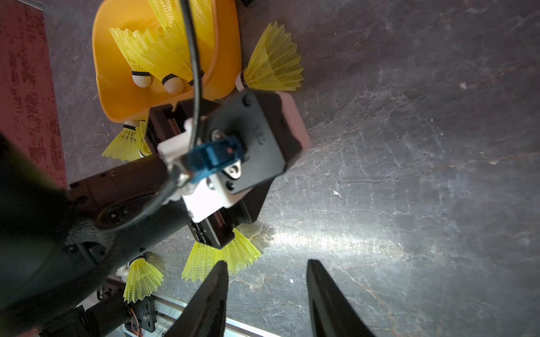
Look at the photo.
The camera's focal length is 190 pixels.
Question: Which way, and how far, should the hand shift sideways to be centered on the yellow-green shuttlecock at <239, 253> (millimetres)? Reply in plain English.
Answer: The sideways correction needed to align the end effector with the yellow-green shuttlecock at <239, 253> is 35 mm left.

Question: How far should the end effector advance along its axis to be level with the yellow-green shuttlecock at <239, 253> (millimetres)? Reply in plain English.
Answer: The along-axis distance from the fingertips to the yellow-green shuttlecock at <239, 253> works out to 102 mm.

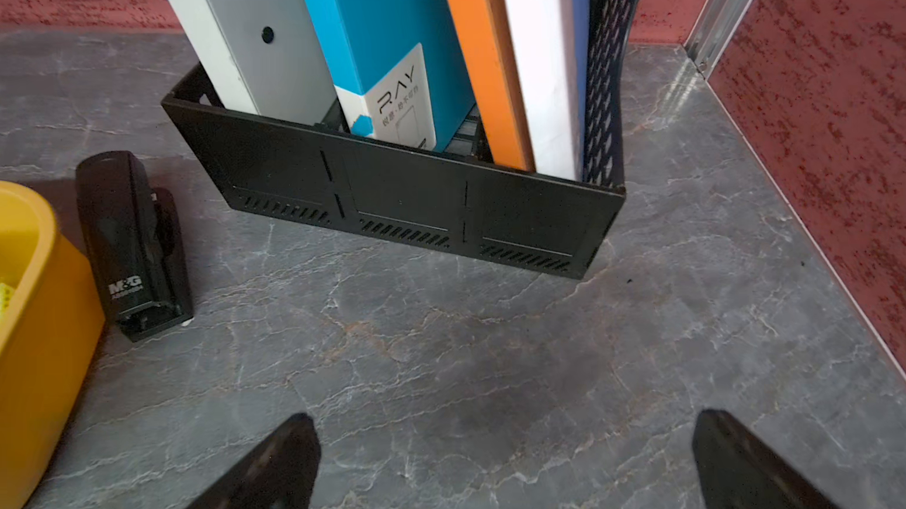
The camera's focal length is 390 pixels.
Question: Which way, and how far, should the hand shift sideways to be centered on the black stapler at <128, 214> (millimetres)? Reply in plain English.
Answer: The sideways correction needed to align the end effector with the black stapler at <128, 214> is 209 mm left.

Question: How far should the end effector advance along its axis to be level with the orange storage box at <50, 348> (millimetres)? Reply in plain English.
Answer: The along-axis distance from the fingertips to the orange storage box at <50, 348> works out to 66 mm.

